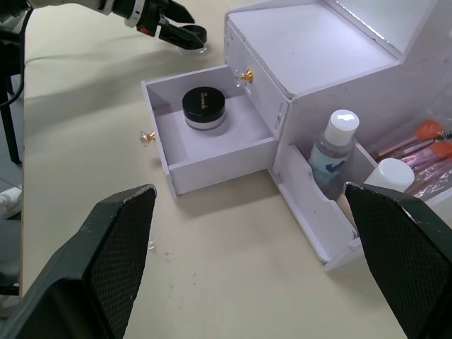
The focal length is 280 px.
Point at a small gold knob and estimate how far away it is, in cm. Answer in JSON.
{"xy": [146, 138], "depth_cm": 31.6}
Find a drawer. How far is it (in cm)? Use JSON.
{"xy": [200, 159], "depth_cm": 26.5}
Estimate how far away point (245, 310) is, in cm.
24.3
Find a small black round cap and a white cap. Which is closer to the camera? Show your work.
Small black round cap: pixel (203, 102), depth ≈ 33.4 cm
White cap: pixel (342, 126), depth ≈ 21.8 cm
Compare the depths: 21.8 < 33.4
Answer: white cap
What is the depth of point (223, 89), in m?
0.371
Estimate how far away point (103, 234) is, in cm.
6.4
